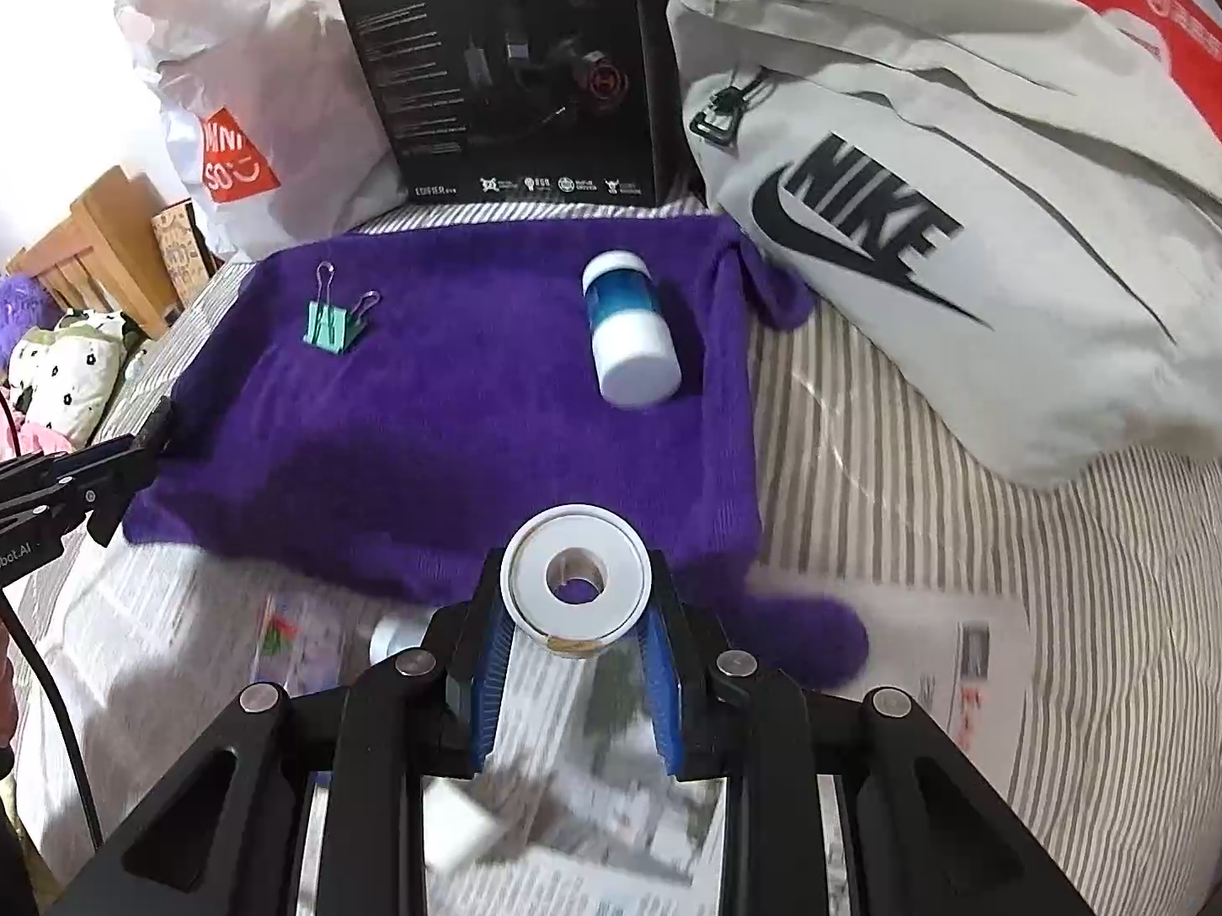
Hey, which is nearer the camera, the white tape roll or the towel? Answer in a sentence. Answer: It's the white tape roll.
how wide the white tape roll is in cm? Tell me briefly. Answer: Around 3.0 cm across.
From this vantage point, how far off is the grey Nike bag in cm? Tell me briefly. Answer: Estimated at 13.6 cm.
